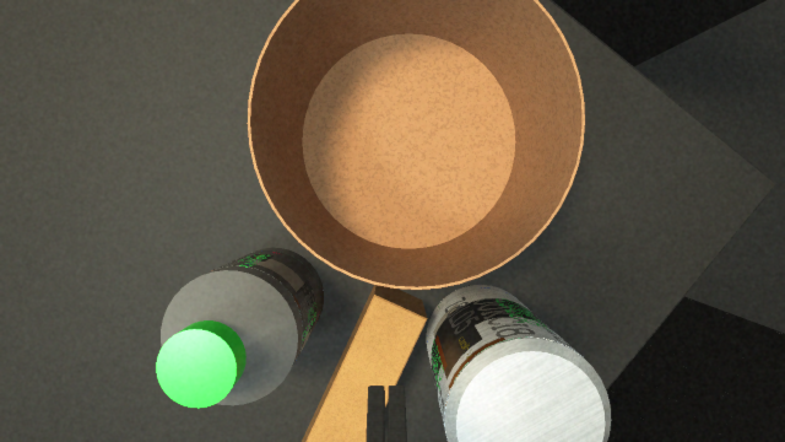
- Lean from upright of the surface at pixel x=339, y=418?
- 90 degrees.
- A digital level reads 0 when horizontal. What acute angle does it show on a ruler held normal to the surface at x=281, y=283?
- 0 degrees.
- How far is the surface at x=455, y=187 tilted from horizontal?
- 0 degrees.
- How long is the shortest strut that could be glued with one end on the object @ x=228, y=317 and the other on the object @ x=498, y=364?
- 6.5 cm.
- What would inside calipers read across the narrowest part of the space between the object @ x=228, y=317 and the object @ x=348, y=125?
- 2.5 cm.
